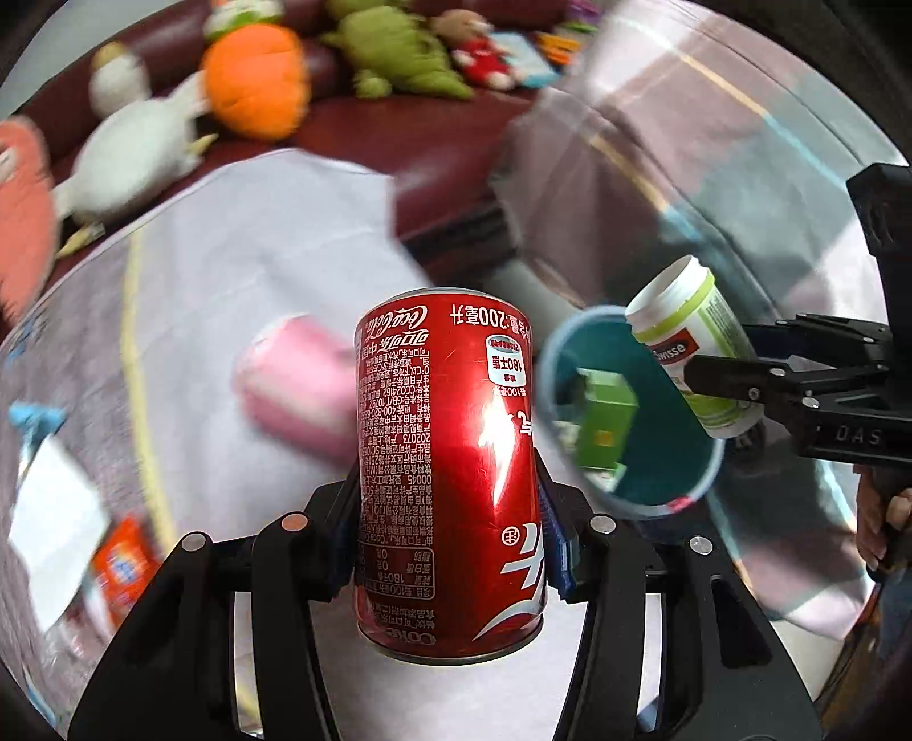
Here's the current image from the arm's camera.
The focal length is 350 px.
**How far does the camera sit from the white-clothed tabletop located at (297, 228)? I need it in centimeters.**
29.2 centimeters.

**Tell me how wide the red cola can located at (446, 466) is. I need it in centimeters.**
4.6 centimeters.

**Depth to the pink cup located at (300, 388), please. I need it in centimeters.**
15.7 centimeters.

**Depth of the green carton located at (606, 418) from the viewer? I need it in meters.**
0.372 meters.

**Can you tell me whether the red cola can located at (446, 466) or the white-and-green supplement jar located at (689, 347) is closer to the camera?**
The red cola can.

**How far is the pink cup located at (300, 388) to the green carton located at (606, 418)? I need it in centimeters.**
33.5 centimeters.

